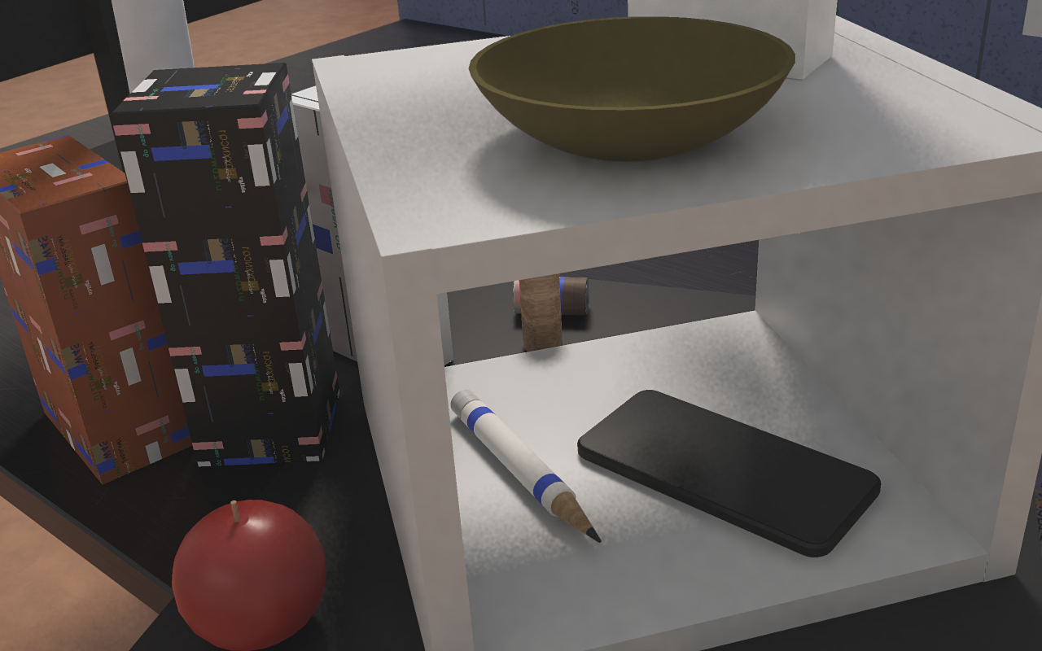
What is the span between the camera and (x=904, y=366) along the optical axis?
55.1 cm

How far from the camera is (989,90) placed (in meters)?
0.469

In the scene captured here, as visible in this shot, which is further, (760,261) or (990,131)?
(760,261)

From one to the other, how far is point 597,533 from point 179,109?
28.7 cm

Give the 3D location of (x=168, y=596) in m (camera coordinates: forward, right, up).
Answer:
(0.546, -0.175, -0.135)

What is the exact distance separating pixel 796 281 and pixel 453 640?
320 mm

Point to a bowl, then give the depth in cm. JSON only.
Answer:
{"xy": [632, 78], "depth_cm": 47.9}

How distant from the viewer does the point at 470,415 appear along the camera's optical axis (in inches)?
23.89

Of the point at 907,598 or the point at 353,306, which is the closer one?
the point at 907,598

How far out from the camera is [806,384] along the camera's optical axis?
63.9cm

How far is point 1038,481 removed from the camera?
119.2cm

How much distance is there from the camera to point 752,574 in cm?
50.4

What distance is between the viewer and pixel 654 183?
0.401m

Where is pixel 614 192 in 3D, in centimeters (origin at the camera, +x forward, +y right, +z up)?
(39.6, 3.4, 4.8)

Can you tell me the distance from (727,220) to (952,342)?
0.179 meters

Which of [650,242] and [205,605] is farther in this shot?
[205,605]

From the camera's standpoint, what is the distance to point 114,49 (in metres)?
0.960

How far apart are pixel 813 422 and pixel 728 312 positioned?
0.161m

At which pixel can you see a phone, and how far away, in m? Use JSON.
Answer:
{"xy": [733, 471], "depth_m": 0.558}
